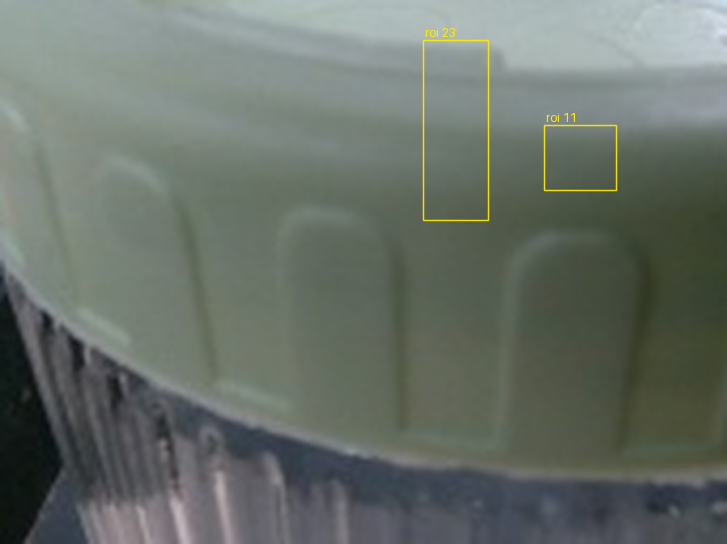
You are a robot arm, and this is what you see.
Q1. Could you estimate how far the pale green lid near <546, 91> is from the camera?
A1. Estimated at 4.0 centimeters.

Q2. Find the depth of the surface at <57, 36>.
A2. I'd say 4.6 centimeters.

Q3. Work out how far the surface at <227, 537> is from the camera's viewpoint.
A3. Somewhere near 6.0 centimeters.

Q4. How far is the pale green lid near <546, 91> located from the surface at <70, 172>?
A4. roughly 2.5 centimeters

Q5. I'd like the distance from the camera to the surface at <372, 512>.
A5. Somewhere near 5.4 centimeters.

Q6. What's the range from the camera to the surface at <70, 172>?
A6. I'd say 4.8 centimeters.

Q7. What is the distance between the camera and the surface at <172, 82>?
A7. The camera is 4.3 centimeters from the surface at <172, 82>.

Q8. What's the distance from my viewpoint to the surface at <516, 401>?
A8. That's 4.6 centimeters.

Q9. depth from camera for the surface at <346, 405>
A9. 4.8 centimeters from the camera.

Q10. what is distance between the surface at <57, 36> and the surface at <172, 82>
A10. roughly 0.8 centimeters

